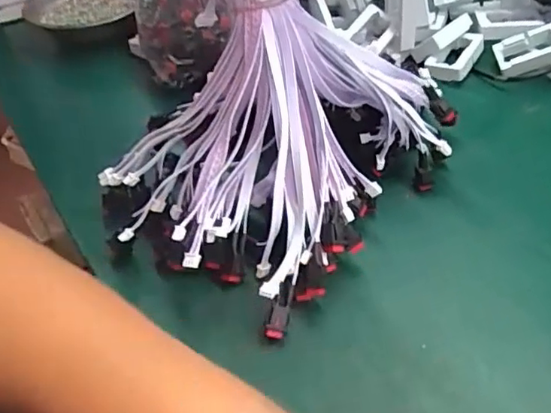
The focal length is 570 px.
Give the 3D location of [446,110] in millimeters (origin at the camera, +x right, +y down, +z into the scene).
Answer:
(127, -71, 409)

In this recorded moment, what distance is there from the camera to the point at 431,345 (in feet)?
1.13

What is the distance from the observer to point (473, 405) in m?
0.32

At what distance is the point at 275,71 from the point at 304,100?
0.03 meters

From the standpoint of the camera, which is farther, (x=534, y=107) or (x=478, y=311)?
(x=534, y=107)

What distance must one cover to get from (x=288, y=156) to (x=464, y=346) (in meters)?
0.17

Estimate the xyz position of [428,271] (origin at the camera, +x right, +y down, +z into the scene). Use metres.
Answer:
(0.105, 0.045, 0.381)

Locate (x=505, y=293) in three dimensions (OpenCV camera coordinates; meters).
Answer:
(0.154, 0.059, 0.366)

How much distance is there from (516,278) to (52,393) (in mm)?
284

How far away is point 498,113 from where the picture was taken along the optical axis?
49.2cm

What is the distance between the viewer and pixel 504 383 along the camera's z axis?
0.33 m

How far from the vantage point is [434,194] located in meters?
0.43

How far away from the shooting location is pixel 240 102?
0.39m

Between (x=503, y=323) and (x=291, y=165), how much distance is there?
173 millimetres

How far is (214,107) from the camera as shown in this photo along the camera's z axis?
40.2cm

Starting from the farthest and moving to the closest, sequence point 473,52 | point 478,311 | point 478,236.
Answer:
point 473,52 > point 478,236 > point 478,311

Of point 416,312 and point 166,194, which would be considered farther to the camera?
point 166,194

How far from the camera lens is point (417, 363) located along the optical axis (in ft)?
1.11

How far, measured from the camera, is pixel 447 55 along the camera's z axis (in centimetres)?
54.3

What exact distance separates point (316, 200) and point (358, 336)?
0.09 m

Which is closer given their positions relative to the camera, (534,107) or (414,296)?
(414,296)

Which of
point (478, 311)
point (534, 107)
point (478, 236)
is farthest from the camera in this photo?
point (534, 107)

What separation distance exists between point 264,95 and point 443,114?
13.6 cm
